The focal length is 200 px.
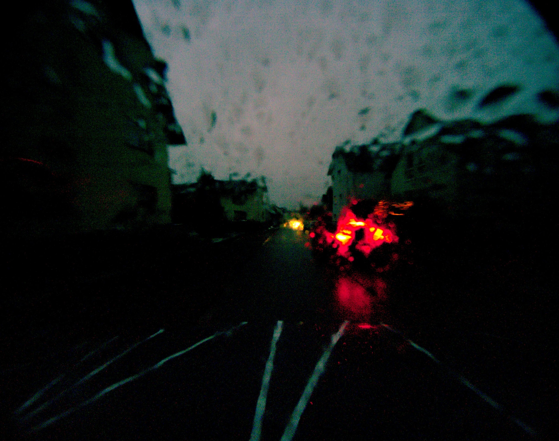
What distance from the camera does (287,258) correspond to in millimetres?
8534

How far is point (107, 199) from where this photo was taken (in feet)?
23.3

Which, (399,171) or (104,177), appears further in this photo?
(399,171)

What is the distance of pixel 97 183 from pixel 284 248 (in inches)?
334

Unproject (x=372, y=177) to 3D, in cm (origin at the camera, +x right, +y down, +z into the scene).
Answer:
(930, -452, 1986)

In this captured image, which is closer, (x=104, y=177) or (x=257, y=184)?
(x=104, y=177)

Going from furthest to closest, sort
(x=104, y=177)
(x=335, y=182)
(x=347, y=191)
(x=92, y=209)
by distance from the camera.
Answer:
(x=335, y=182) > (x=347, y=191) > (x=104, y=177) > (x=92, y=209)

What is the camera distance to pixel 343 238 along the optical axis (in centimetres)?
673

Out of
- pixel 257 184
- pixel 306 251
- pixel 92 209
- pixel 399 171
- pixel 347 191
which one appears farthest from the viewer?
pixel 257 184

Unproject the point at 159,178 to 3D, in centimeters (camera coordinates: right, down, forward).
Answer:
(-661, -241, 1073)

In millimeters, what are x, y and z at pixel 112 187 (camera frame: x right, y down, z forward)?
(-6292, -1323, 7327)

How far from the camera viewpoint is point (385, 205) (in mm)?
12756

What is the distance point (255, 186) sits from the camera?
3119 centimetres

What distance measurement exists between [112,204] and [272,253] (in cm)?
688

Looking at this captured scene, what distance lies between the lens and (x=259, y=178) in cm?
3616

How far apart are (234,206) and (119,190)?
77.0 feet

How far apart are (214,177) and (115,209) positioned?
959 cm

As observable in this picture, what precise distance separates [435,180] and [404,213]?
3200mm

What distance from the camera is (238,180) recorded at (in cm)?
3670

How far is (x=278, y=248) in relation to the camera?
38.3 feet

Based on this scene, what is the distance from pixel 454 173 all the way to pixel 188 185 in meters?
36.6

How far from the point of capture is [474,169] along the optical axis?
11115 millimetres

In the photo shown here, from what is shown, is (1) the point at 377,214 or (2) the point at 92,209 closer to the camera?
(2) the point at 92,209
